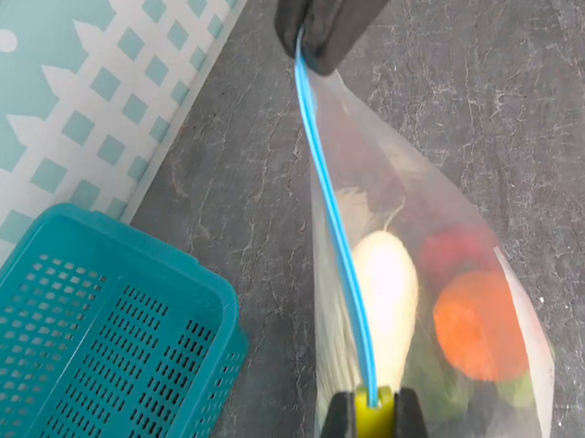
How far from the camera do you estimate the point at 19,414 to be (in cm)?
52.3

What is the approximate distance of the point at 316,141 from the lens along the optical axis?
10.9cm

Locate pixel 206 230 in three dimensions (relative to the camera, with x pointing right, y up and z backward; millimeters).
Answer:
(-95, -9, -539)

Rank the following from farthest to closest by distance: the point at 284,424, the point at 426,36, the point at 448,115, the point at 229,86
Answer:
the point at 229,86, the point at 426,36, the point at 448,115, the point at 284,424

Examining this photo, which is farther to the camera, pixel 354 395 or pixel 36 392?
pixel 36 392

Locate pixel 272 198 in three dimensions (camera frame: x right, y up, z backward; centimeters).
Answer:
(-1.8, 2.5, -51.7)

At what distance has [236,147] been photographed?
1.862 ft

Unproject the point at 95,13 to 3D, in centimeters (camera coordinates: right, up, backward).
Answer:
(-22.5, 22.9, -53.5)

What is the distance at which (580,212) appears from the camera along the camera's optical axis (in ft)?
1.22

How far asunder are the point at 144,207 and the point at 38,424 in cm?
23.7

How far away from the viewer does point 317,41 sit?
0.09 m

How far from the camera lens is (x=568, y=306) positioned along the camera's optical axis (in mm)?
352

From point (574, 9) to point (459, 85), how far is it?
16.5 centimetres

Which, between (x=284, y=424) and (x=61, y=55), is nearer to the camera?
(x=284, y=424)

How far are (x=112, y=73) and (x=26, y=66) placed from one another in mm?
97

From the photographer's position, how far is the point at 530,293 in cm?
36.9

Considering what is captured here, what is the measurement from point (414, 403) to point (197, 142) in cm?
54.4

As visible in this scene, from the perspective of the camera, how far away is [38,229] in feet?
1.59

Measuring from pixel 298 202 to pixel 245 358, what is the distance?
0.16 meters

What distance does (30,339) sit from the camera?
1.675 ft

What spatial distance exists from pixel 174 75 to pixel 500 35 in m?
0.46

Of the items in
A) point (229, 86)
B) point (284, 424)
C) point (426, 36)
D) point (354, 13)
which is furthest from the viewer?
point (229, 86)

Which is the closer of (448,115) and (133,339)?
(448,115)
